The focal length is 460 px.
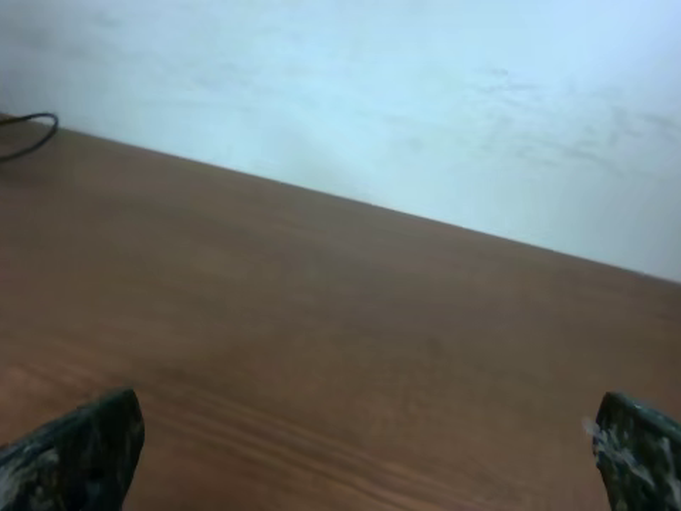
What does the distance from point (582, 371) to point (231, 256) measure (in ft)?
1.190

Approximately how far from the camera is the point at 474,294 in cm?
49.2

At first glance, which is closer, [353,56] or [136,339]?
[136,339]

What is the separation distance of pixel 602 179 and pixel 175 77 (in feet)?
1.921

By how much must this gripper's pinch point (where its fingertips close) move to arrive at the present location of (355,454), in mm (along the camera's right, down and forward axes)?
(5, 99, 212)

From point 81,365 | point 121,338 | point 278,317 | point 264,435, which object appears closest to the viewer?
point 264,435

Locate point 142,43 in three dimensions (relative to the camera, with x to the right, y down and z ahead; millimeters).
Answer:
(-271, -292, 645)

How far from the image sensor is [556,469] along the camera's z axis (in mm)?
313

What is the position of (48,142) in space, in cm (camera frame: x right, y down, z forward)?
(-43.0, -16.7, 70.1)

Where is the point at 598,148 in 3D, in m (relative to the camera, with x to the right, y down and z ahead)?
(0.311, -0.129, 0.535)

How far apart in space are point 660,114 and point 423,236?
306mm

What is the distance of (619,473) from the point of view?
83mm

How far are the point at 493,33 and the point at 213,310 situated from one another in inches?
16.88

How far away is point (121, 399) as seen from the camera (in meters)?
0.091

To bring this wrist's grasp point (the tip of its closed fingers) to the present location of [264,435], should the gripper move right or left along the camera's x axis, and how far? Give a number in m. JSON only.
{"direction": "left", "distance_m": 0.056}

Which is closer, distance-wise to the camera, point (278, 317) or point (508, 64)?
point (278, 317)

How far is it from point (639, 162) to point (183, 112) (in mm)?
610

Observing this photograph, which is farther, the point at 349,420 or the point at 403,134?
the point at 403,134

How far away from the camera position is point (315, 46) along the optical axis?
0.579 metres

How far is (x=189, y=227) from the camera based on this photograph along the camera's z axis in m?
0.536

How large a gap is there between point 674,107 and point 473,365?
1.260 ft

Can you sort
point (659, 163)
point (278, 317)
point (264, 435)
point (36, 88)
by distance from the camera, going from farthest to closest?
1. point (36, 88)
2. point (659, 163)
3. point (278, 317)
4. point (264, 435)

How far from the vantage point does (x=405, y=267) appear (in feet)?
1.709

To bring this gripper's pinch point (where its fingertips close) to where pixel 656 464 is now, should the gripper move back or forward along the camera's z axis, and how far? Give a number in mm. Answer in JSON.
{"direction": "back", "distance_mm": 22}

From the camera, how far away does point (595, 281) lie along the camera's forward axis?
0.548 m

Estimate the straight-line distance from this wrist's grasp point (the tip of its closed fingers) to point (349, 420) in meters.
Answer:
0.250

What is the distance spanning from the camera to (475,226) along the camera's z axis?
62.5 centimetres
